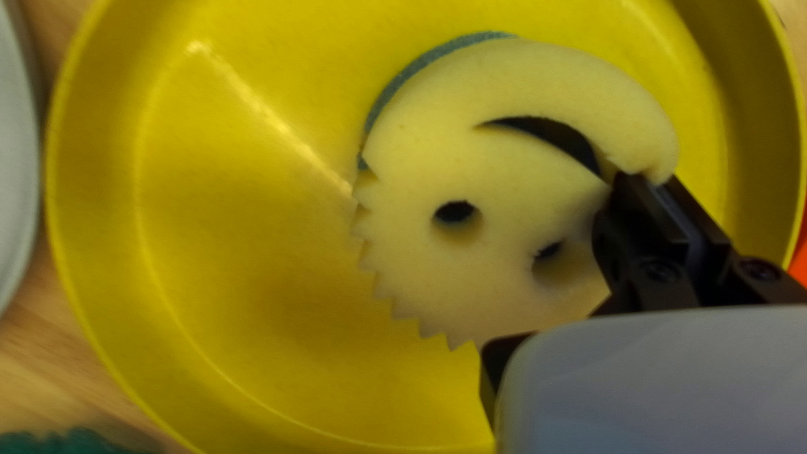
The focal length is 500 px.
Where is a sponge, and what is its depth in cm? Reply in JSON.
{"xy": [482, 201], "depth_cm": 14.9}
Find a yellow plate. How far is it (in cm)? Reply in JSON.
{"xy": [244, 44], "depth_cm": 15.5}
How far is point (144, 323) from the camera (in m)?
0.182
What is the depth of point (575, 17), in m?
0.161
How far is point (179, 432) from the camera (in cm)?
18.6
